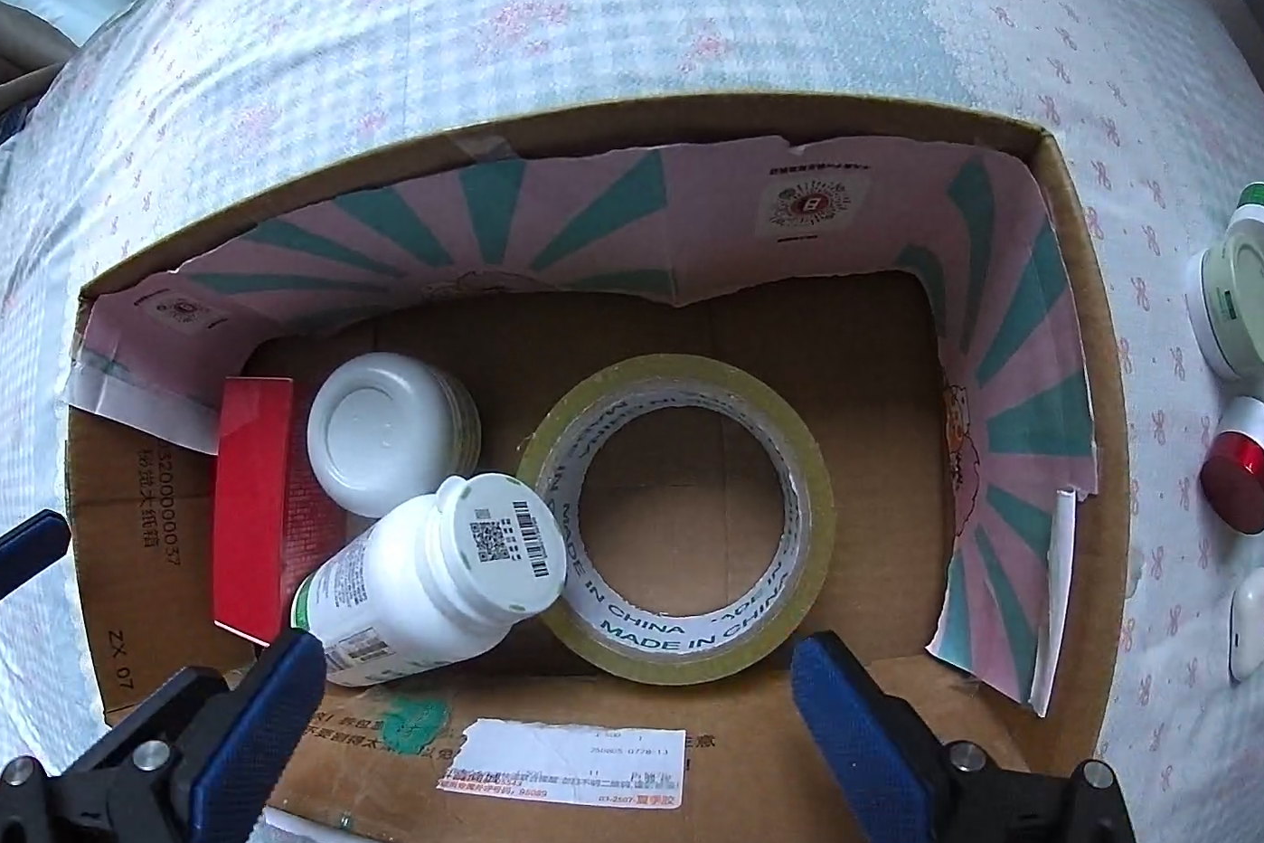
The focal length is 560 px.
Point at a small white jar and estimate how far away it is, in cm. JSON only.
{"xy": [435, 584], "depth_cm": 13.3}
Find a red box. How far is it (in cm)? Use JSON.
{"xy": [274, 523], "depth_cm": 18.6}
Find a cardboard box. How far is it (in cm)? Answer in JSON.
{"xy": [847, 347], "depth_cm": 16.8}
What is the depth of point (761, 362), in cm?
17.7
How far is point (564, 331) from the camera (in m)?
0.194
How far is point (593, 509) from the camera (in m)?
0.197
